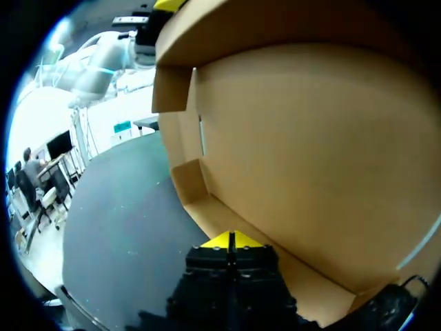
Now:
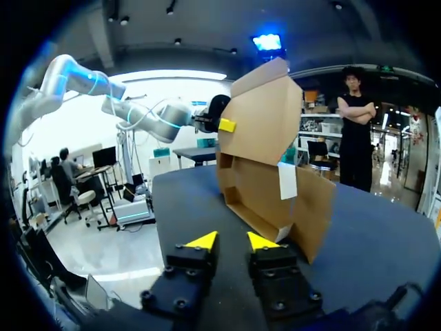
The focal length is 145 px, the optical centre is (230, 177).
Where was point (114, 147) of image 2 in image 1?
[68, 131]
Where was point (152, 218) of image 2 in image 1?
hidden
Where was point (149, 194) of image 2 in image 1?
hidden
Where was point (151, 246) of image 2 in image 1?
hidden
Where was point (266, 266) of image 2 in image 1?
on the gripper
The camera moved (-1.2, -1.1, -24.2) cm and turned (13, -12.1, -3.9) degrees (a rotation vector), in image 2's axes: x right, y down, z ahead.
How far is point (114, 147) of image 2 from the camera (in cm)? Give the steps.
In image 1: (68, 131)
Lens distortion: too large to triangulate
Depth by eye ≈ 137.8 cm
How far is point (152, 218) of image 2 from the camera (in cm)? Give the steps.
In image 1: hidden, so can't triangulate
Depth by eye ≈ 147.4 cm
